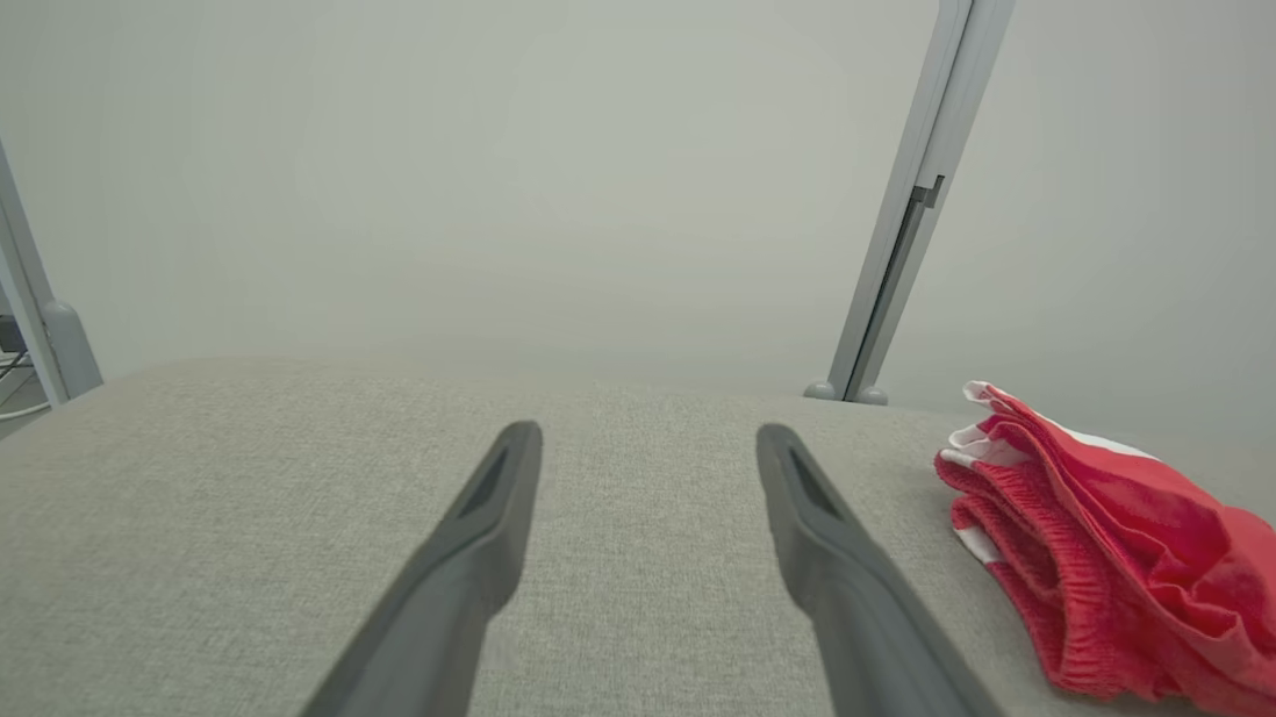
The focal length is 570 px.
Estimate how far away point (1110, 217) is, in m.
0.637
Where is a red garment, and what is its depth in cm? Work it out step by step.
Position in the image: (1170, 600)
Endpoints: (1135, 693), (1219, 504)
Size in the image = sqrt((1219 - 1135)**2 + (693 - 504)**2) = 207 px
Real size ~ 7.7 cm
Depth = focal length * real size / size in the image = 570 * 7.7 / 207 = 21.2 cm
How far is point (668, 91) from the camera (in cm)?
57.6
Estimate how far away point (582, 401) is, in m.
0.390
